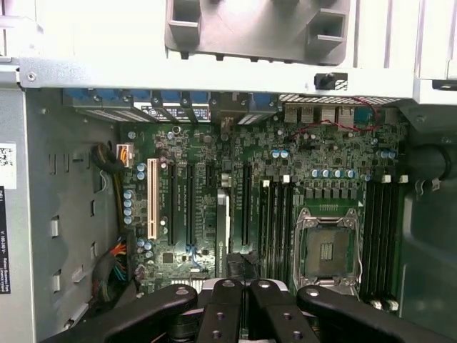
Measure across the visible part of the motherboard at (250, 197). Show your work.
Actual span ~ 27.3 cm
Edge pixels: (123, 200), (365, 196)
Apparent span = sqrt((365 - 123)**2 + (200 - 196)**2) = 242 px
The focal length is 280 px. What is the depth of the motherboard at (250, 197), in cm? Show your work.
Distance = focal length * actual span / apparent span = 280 * 27.3 / 242 = 31.6 cm
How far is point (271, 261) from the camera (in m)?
0.322
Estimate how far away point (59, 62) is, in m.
0.150
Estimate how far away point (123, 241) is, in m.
0.289
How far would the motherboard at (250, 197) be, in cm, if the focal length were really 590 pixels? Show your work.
Distance = focal length * actual span / apparent span = 590 * 27.3 / 242 = 66.6 cm
